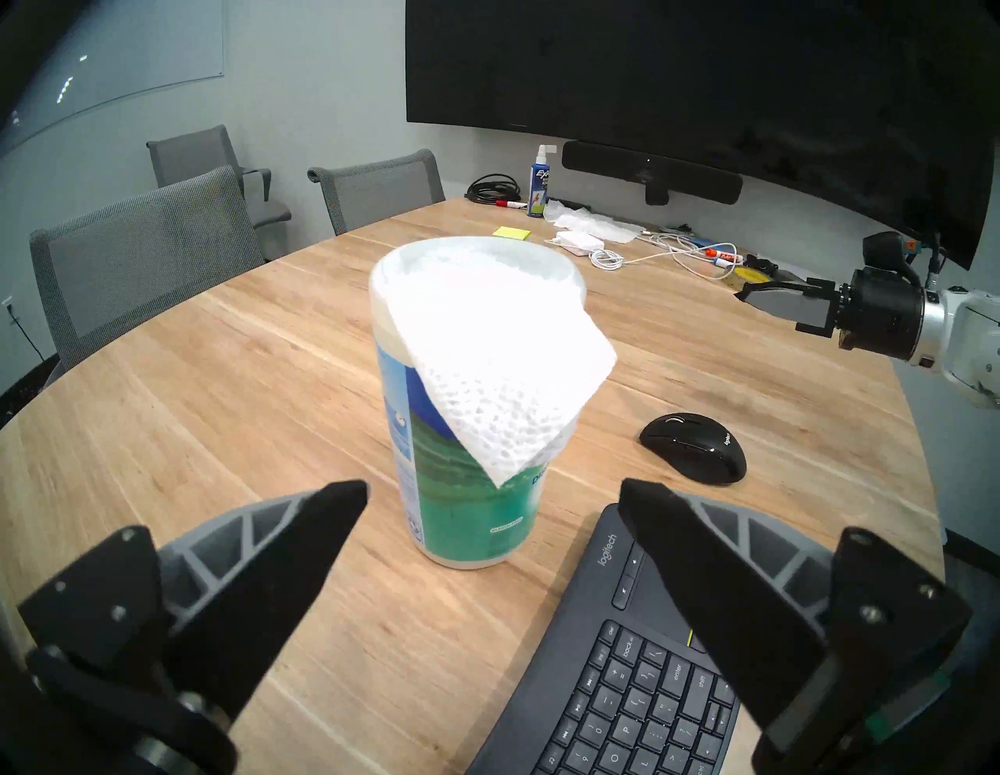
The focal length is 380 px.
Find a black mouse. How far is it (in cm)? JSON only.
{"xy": [696, 445], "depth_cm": 34.8}
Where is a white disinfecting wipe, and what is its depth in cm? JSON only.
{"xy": [508, 353], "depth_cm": 15.0}
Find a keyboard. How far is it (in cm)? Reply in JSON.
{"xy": [619, 692], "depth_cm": 20.3}
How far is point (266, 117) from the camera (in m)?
1.661
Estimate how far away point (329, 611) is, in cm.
24.5
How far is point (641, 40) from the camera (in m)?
0.762
